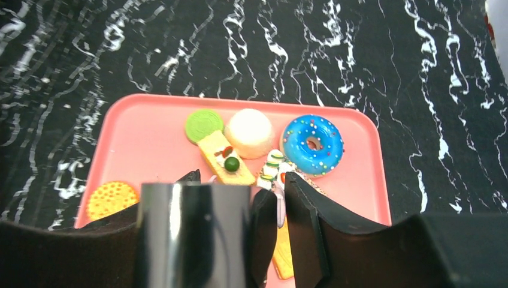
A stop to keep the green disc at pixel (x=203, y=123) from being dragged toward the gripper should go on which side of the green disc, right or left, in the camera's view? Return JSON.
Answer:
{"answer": "right"}
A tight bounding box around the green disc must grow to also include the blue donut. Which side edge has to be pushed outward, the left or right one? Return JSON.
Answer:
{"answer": "right"}
